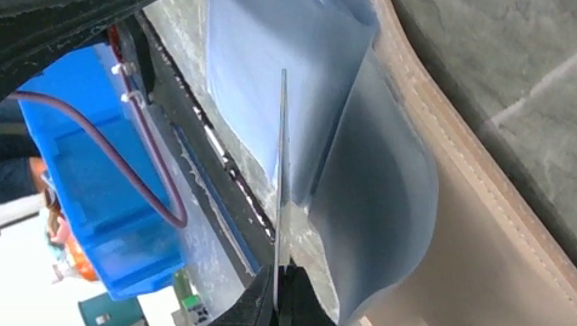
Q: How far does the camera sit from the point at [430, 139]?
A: Roughly 10.7 cm.
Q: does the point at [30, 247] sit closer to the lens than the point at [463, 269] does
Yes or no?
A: No.
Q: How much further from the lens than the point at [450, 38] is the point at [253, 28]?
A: Roughly 4.9 cm.
